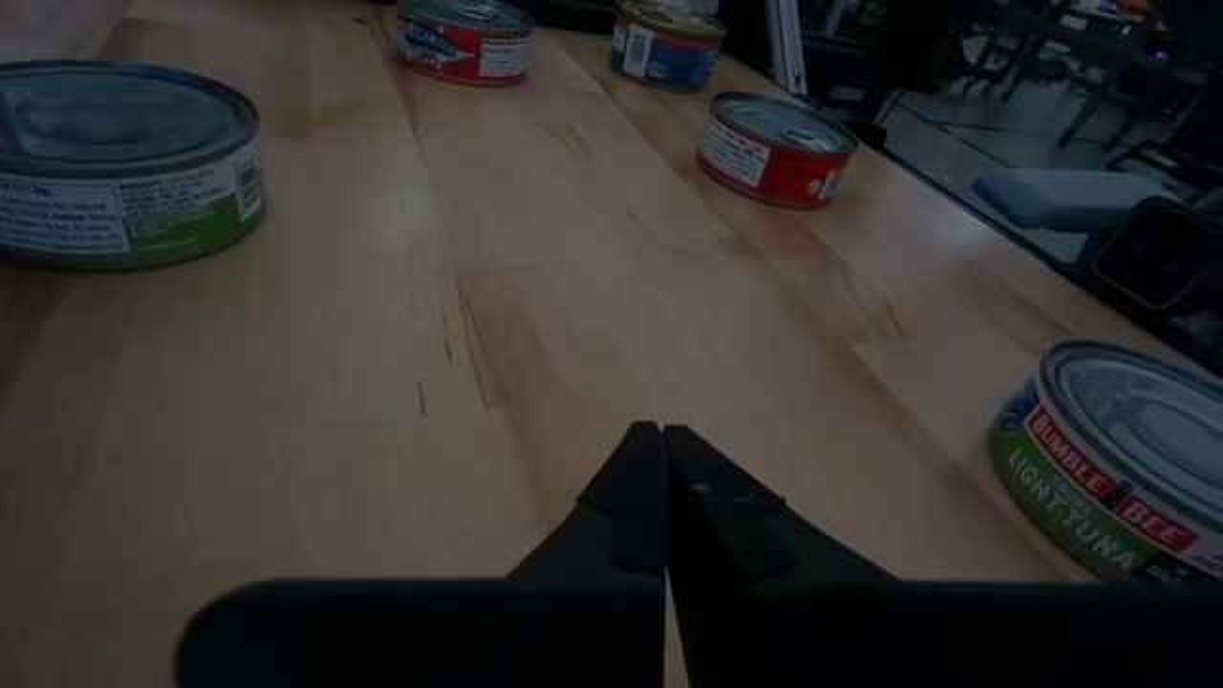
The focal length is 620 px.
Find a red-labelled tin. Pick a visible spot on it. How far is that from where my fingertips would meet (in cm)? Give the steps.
Where the fingertips would meet: pixel (673, 457), depth ≈ 11.0 cm
Red-labelled tin: pixel (774, 153), depth ≈ 31.4 cm
Forward = object depth − fingertip depth = 31.4 − 11.0 = 20.4 cm
Right of the fingertips ≈ 7.1 cm
Down from the fingertips ≈ -11.9 cm
Total distance = √(forward² + right² + down²) = √(20.4² + 7.1² + (-11.9)²) = 24.7 cm
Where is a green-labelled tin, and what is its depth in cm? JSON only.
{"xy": [128, 136], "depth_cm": 18.6}
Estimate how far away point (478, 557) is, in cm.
13.7
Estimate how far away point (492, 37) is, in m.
0.36
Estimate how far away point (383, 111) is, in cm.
31.4
